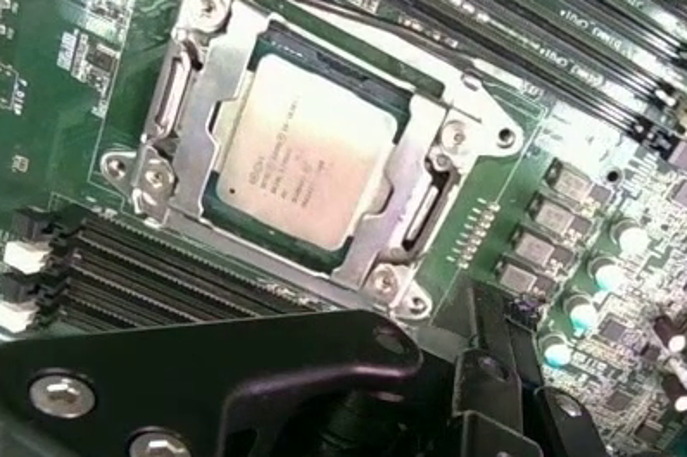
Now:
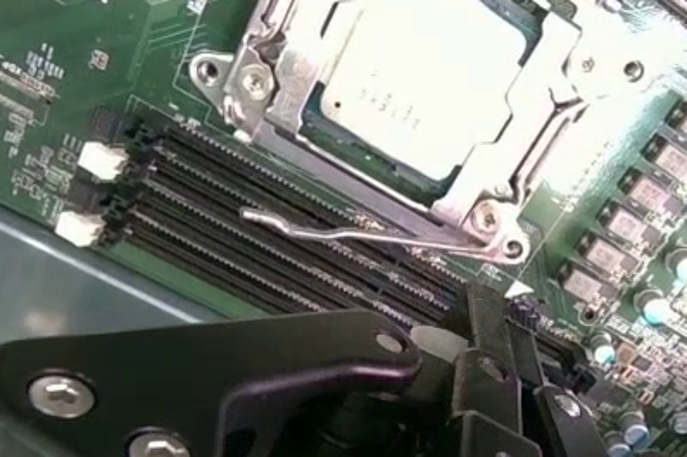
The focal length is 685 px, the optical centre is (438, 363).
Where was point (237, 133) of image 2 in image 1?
[148, 220]
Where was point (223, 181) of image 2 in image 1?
[142, 263]
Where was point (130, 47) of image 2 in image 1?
[45, 151]
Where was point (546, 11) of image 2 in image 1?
[411, 93]
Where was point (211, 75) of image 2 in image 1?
[121, 169]
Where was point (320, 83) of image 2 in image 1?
[214, 172]
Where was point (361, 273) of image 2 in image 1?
hidden
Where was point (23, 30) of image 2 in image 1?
out of view
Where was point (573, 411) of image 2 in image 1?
on the gripper
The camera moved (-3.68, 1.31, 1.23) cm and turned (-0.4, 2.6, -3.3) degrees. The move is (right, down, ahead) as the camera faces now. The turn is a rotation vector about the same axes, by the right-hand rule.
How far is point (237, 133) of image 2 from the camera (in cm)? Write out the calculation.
Match in image 1: (148, 220)
Lens distortion: small
Corrected for the turn = (148, 220) rotated by (0.4, -2.6, 3.3) degrees = (119, 194)
Disparity in x = 119 − 237 = -118 px
Pixels from centre = 119 − 438 = -319 px
Depth = (focal length × move right − pixels from centre × move ahead) / disparity = (685 × (-3.68) − (-319) × 1.23) / (-118) = (-2520.8 − (-392.37)) / (-118) = -2128.43 / (-118) = 18.0 cm
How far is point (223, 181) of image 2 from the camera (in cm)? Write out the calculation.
Match in image 1: (142, 263)
Lens distortion: small
Corrected for the turn = (142, 263) rotated by (0.4, -2.6, 3.3) degrees = (111, 238)
Disparity in x = 111 − 223 = -112 px
Pixels from centre = 111 − 438 = -327 px
Depth = (focal length × move right − pixels from centre × move ahead) / disparity = (685 × (-3.68) − (-327) × 1.23) / (-112) = (-2520.8 − (-402.21)) / (-112) = -2118.59 / (-112) = 18.9 cm
